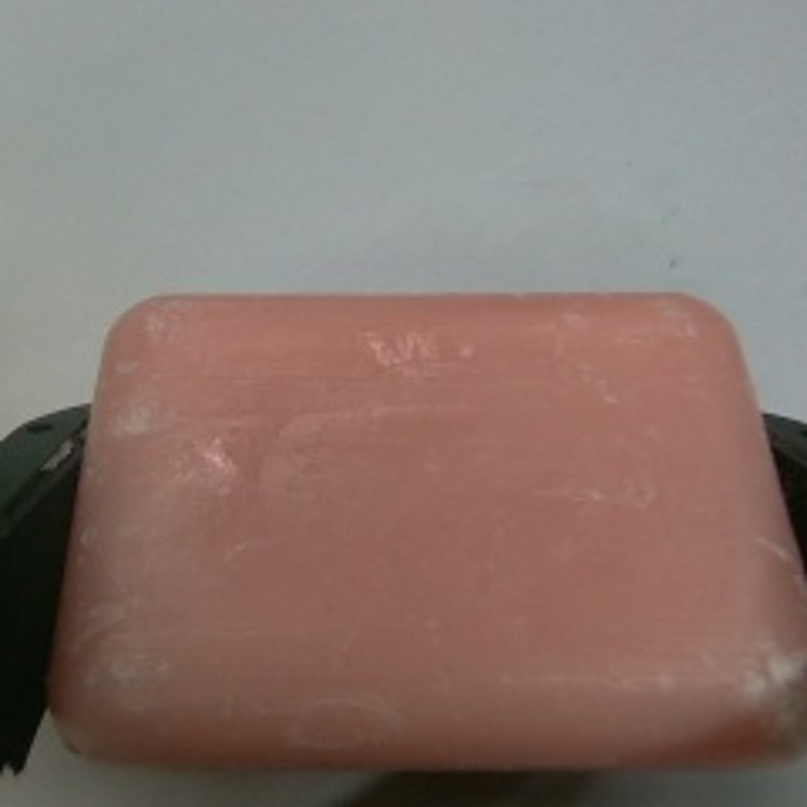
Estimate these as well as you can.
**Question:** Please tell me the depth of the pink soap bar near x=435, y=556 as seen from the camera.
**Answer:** 70 millimeters

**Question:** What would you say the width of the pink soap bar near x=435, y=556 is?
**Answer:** 48 millimeters

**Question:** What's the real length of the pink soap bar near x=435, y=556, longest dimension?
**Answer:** 72 millimeters

